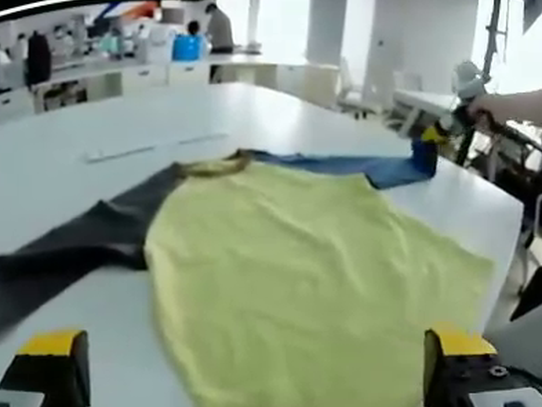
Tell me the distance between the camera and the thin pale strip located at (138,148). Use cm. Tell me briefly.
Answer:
Approximately 50.6 centimetres.
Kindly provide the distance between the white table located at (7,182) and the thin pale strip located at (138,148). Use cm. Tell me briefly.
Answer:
Estimated: 26.8 centimetres.
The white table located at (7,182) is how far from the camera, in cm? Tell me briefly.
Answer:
Close to 36.0 centimetres.
